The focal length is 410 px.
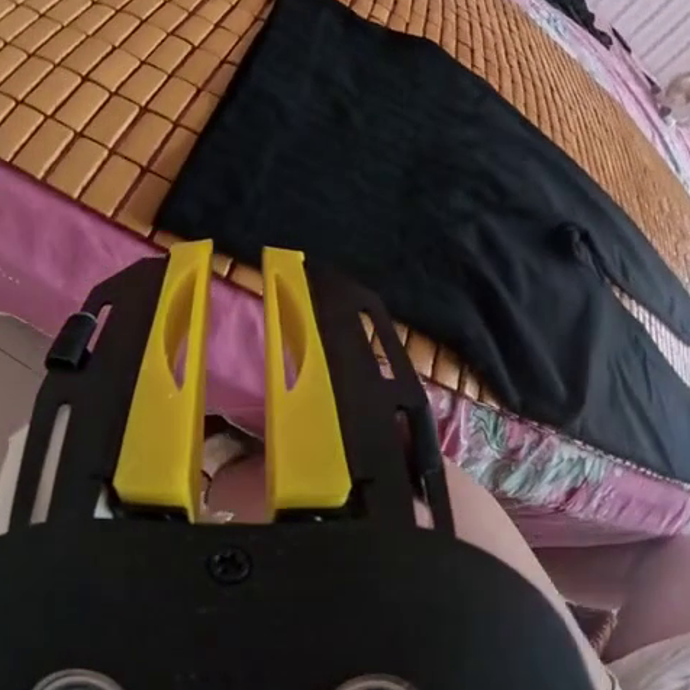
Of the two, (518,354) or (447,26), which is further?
(447,26)

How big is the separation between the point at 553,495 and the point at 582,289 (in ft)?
0.84

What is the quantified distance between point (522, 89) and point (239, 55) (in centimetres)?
55.7

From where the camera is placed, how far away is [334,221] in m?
0.33

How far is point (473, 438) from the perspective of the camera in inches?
15.71

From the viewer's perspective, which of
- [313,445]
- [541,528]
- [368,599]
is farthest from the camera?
[541,528]

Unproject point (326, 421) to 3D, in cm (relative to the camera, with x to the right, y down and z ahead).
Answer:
(-0.3, 1.5, 7.9)

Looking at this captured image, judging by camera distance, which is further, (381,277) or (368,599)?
(381,277)

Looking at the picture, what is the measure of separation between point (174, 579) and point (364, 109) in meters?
0.43

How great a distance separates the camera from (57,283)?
0.26 metres

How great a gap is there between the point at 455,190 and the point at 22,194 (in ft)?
1.35

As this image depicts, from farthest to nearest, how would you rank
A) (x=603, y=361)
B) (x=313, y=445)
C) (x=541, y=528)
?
(x=541, y=528), (x=603, y=361), (x=313, y=445)

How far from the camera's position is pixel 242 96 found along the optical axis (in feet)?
1.01

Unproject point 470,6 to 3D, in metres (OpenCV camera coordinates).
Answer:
(0.316, -0.679, 0.663)

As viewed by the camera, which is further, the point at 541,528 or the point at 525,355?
the point at 541,528

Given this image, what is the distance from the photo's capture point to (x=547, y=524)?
550 mm

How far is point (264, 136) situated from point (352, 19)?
0.889 feet

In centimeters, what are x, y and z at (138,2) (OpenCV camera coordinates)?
(-19.9, -34.8, 27.9)

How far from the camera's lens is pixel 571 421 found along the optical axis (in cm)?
42.7

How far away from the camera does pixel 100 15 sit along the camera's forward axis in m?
0.26

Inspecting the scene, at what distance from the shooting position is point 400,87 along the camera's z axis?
1.373 ft

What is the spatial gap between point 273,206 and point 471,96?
0.36 metres

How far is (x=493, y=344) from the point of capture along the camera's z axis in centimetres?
39.1
